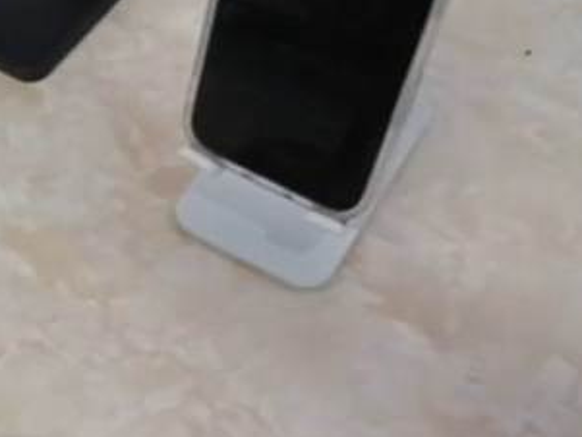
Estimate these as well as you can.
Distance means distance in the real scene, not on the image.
distance from the spot at pixel <97, 209> to the spot at pixel <403, 29> is roughly 14.6 cm
Of the spot at pixel <513, 122> and the spot at pixel <403, 29>, the more distant from the viewpoint is the spot at pixel <513, 122>.
Between the spot at pixel <298, 14> and the spot at pixel <97, 209>, the one more in the foreground is the spot at pixel <298, 14>.
The range from the camera to the spot at pixel <53, 391> is 33.6 cm.
